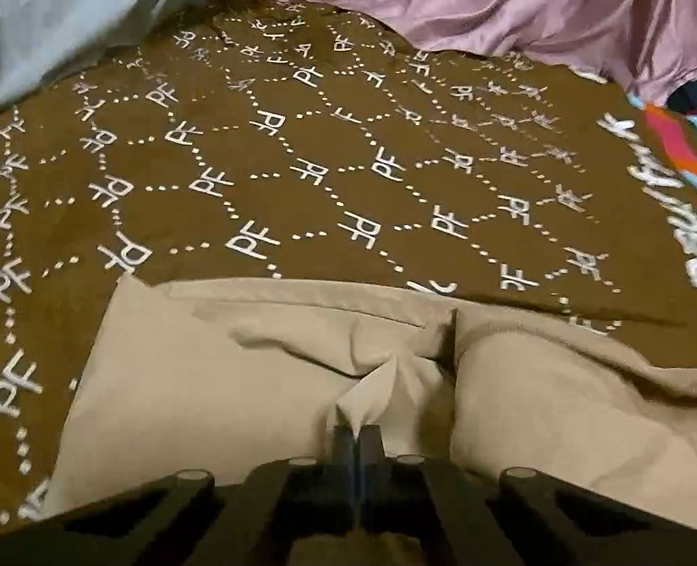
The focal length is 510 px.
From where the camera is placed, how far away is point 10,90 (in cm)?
37.0

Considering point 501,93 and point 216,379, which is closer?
point 216,379

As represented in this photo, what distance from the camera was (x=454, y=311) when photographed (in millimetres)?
227

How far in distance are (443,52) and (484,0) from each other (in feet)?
0.553

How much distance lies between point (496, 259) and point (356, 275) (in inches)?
4.07

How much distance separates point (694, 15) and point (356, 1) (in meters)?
0.821

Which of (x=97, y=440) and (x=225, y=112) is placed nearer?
(x=97, y=440)

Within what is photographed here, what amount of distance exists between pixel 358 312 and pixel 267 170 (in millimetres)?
172

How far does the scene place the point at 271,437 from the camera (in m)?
0.170

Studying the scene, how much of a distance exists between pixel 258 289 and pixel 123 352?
0.067 metres

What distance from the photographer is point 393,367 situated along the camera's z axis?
0.204 meters

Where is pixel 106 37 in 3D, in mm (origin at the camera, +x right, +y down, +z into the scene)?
(-250, -259, 441)

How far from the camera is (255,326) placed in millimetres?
205

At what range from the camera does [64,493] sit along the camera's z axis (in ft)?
0.431

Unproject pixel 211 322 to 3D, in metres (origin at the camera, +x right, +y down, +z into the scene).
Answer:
(-0.055, 0.016, 0.198)

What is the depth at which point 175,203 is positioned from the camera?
11.87 inches

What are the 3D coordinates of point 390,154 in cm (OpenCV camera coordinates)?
(3.4, -10.4, 40.2)

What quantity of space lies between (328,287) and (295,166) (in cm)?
16.7

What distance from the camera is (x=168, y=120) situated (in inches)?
15.00

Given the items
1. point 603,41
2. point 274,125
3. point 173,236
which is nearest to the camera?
point 173,236

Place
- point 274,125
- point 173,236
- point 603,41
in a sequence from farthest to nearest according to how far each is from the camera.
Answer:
point 603,41 > point 274,125 > point 173,236

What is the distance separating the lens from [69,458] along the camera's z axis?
140 mm

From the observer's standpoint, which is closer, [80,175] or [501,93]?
[80,175]
